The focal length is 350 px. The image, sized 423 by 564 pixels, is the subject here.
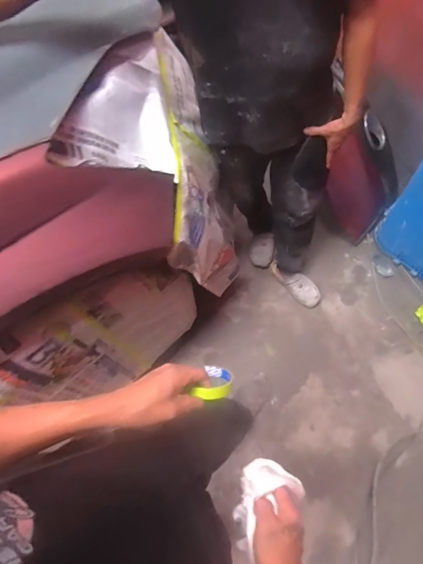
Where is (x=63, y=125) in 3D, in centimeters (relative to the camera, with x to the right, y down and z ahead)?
(-26.9, -29.3, 69.8)

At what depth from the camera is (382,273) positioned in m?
1.447

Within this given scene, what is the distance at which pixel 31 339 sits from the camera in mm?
780

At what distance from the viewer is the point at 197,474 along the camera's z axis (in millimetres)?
595

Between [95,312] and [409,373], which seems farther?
[409,373]

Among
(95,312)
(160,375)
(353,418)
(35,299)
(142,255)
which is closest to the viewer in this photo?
(160,375)

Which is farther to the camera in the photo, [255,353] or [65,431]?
[255,353]

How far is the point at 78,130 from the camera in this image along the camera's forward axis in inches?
28.03

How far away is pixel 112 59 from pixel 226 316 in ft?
3.036

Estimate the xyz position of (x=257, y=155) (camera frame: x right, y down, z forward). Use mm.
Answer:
(140, -364, 998)

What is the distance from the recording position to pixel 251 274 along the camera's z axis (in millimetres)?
1491

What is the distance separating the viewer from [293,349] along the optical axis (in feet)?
4.505

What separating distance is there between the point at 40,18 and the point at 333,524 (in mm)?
1467

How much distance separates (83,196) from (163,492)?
1.688 feet

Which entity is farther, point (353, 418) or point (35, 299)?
point (353, 418)

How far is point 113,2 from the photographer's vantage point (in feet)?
2.593

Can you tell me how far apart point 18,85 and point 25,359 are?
1.727 ft

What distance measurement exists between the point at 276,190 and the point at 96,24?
621 mm

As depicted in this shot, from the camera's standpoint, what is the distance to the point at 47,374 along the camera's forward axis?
2.837ft

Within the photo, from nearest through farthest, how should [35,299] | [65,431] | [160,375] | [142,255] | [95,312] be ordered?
1. [65,431]
2. [160,375]
3. [35,299]
4. [142,255]
5. [95,312]

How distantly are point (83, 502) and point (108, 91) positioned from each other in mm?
764

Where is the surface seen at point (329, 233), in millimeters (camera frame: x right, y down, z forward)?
(550, -221, 1526)

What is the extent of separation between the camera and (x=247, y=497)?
0.524 meters
